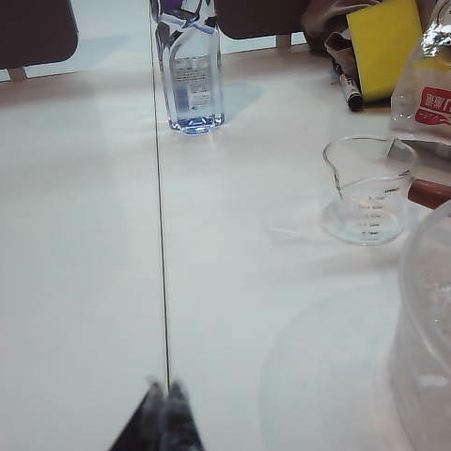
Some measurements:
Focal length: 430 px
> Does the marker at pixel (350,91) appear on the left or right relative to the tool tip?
right
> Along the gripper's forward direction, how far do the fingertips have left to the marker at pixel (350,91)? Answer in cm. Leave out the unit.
42
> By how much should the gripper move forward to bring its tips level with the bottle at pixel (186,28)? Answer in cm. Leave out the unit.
36
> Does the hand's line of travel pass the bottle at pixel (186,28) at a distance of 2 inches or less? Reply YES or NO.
YES.
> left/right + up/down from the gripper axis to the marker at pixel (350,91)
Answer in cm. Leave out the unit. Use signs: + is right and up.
(16, -4)
